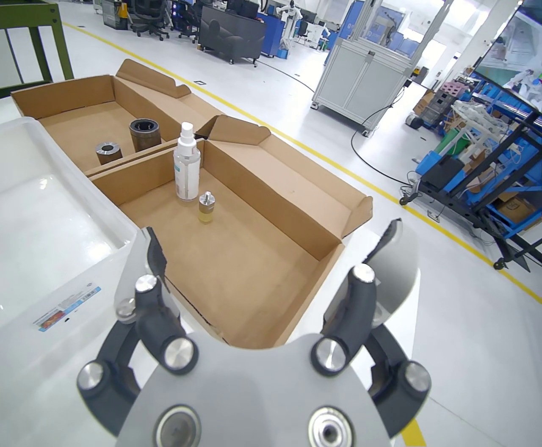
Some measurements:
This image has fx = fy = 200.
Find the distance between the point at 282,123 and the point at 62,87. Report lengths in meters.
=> roughly 2.053 m
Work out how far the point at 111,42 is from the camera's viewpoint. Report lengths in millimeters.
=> roughly 2515 mm
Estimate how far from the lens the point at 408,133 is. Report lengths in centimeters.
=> roughly 334.5 cm
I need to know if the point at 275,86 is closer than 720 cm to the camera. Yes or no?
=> yes
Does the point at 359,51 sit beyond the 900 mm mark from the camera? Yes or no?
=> yes
